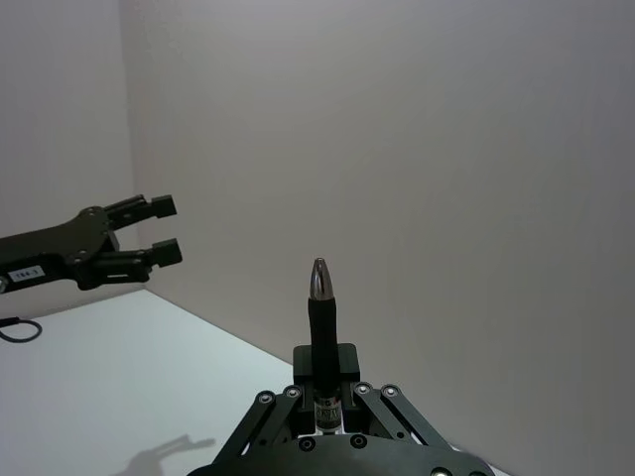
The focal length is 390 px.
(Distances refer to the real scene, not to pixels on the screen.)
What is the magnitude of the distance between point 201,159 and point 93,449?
469mm

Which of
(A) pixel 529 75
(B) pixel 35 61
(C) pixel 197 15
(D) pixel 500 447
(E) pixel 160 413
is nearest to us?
(A) pixel 529 75

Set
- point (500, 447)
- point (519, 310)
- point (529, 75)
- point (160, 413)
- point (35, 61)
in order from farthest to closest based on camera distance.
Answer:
1. point (35, 61)
2. point (160, 413)
3. point (500, 447)
4. point (519, 310)
5. point (529, 75)

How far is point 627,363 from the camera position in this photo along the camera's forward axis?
0.346 meters

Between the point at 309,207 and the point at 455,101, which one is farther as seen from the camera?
the point at 309,207

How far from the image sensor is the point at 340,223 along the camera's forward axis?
53.2cm

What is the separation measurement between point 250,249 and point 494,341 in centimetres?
40.1

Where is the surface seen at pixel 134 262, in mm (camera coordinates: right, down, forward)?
(-129, 17, 278)

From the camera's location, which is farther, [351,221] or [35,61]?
[35,61]

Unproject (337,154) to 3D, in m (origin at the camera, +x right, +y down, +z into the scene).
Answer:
(0.030, -0.111, 0.513)

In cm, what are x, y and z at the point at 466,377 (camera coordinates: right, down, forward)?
(17.6, 16.2, 45.2)

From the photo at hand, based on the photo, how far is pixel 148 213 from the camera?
35.9 cm

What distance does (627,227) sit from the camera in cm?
32.9

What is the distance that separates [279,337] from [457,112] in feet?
1.469

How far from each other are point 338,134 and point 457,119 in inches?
6.14

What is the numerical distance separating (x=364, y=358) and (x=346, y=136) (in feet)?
1.005

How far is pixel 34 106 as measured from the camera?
73.3 centimetres

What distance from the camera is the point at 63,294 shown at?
82.5cm

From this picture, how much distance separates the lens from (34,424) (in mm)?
523

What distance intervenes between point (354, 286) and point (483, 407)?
0.211 metres

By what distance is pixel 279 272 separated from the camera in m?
0.632

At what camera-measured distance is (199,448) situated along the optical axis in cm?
48.1

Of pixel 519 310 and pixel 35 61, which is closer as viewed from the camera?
pixel 519 310
